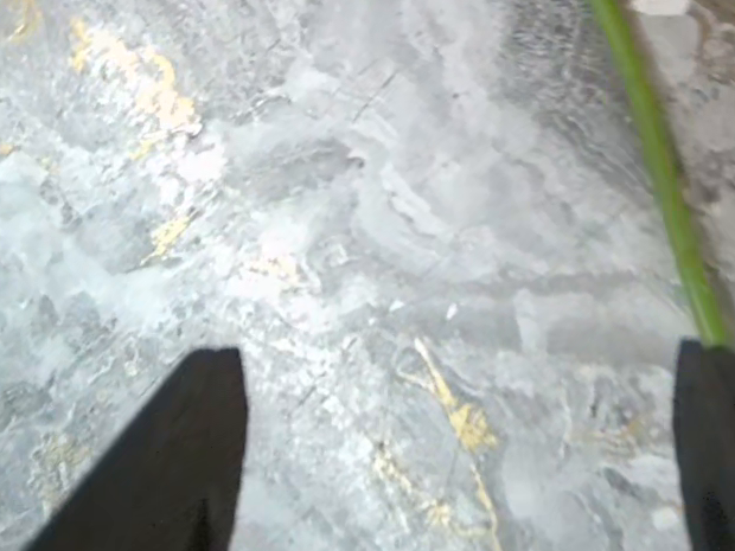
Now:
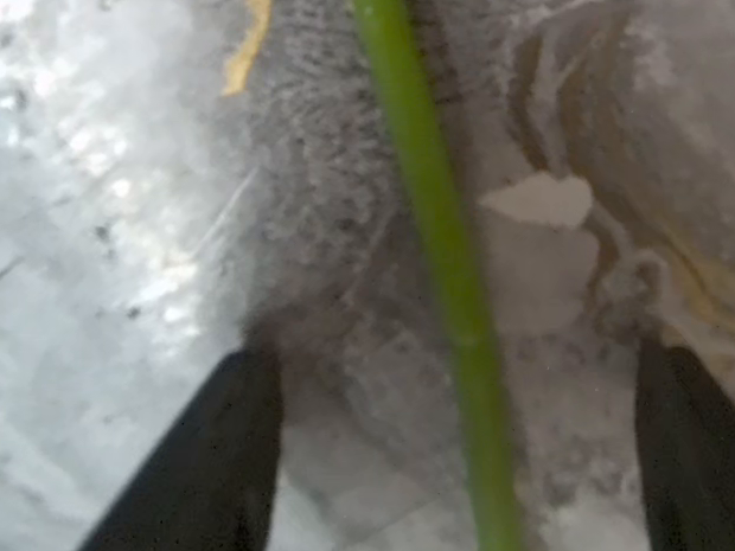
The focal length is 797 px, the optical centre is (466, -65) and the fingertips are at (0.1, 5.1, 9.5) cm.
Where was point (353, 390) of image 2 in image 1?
[576, 132]
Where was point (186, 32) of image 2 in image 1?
out of view
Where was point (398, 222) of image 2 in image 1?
[586, 23]
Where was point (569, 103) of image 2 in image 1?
out of view
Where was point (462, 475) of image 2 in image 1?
[648, 184]
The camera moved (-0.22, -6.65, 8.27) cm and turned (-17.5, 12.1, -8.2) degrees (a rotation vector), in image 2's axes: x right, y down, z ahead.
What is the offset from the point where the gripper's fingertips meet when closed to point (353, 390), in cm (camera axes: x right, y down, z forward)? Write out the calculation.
In image 1: (576, 132)
Lens distortion: small
Without the rotation = (576, 132) rotated by (17.5, -12.1, 8.2) degrees = (394, -115)
Parallax in y = -115 - 390 = -505 px
Pixels from centre = -115 - (-65) = -50 px
Depth = (focal length · move down - pixels from centre · move ahead) / parallax = (797 · (-6.65) - (-50) · 8.27) / (-505) = (-5300.05 - (-413.5)) / (-505) = -4886.55 / (-505) = 9.7 cm
Right of the camera ≈ -1.4 cm
Down from the camera ≈ 5.2 cm
Offset = (right, down, depth) - fingertips = (-1.4, 5.2, 9.7) - (0.1, 5.1, 9.5) = (-1.5, 0.1, 0.2) cm
Would closing now pinch that exact spot? yes
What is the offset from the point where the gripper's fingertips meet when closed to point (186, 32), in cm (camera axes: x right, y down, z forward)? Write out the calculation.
In image 1: out of view, so can't triangulate
Estimated depth ≈ 8.8 cm
Right of the camera = (x - centre x) · depth / focal length = (186 - 466) · 8.8 / 797 = -3.1 cm
Down from the camera = (y - centre y) · depth / focal length = (32 - (-65)) · 8.8 / 797 = 1.1 cm
Offset = (right, down, depth) - fingertips = (-3.1, 1.1, 8.8) - (0.1, 5.1, 9.5) = (-3.2, -4.0, -0.7) cm
Would closing now pinch that exact spot? no
